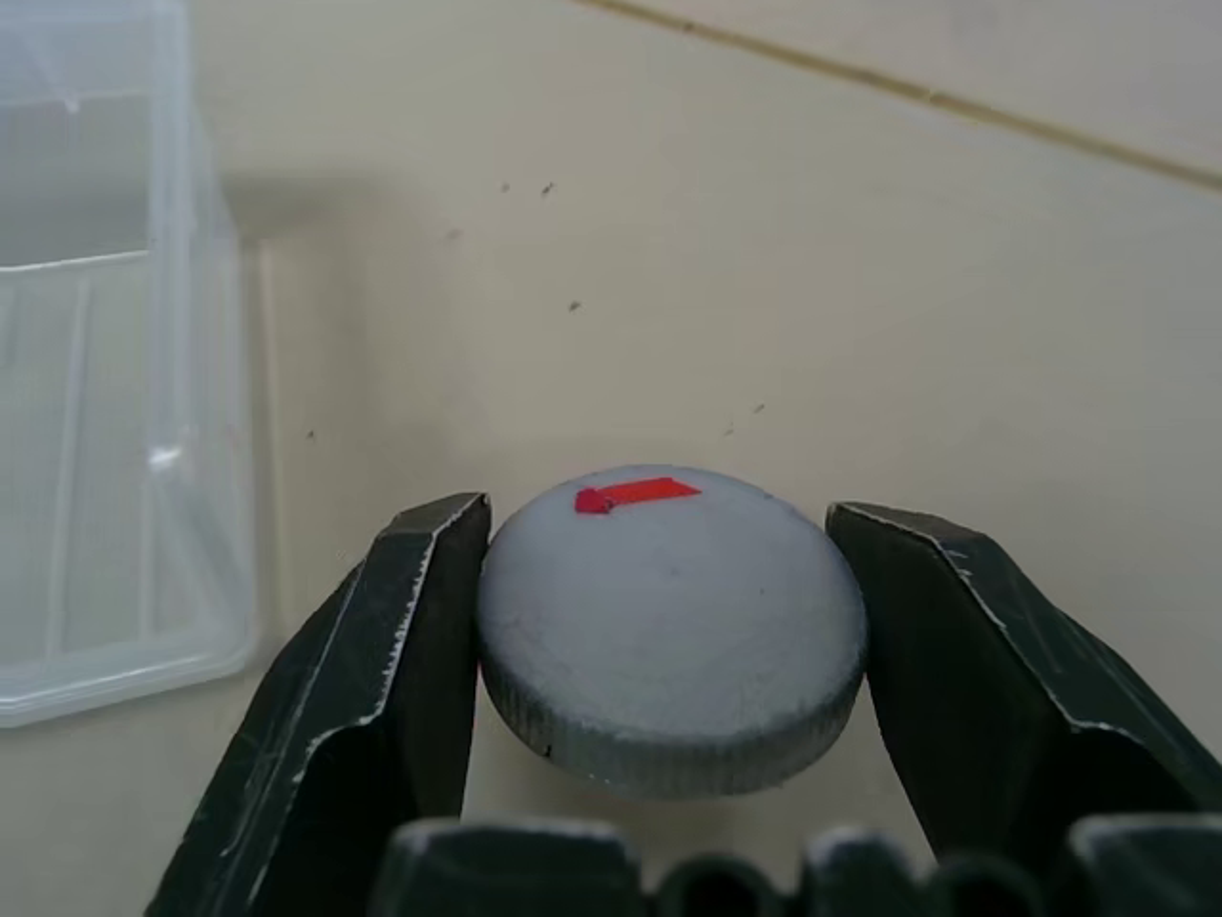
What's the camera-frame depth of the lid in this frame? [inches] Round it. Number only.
3
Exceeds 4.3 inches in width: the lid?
No
